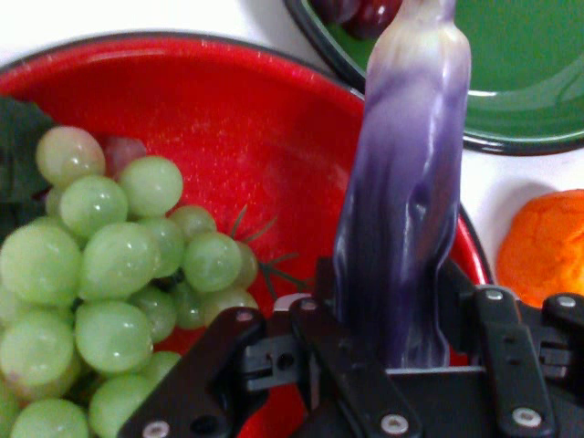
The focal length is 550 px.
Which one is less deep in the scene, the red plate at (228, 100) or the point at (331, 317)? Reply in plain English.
In this photo, of the red plate at (228, 100) and the point at (331, 317), the one closer to the camera is the point at (331, 317).
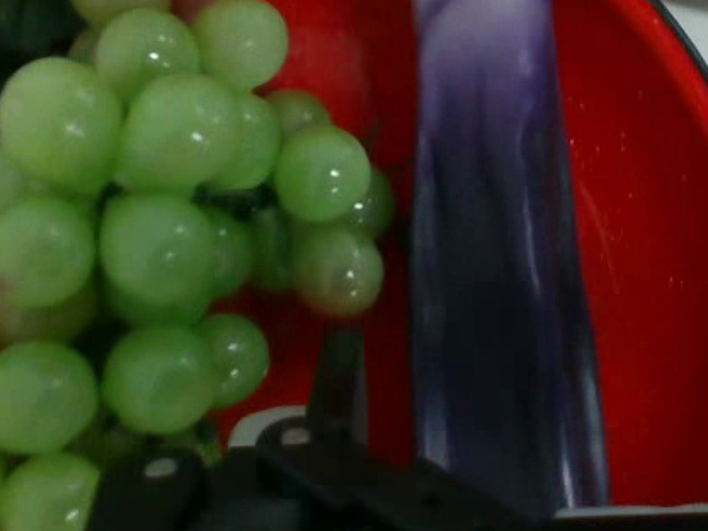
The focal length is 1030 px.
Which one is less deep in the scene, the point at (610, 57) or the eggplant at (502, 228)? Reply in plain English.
In this photo, of the point at (610, 57) and the eggplant at (502, 228), the one closer to the camera is the eggplant at (502, 228).
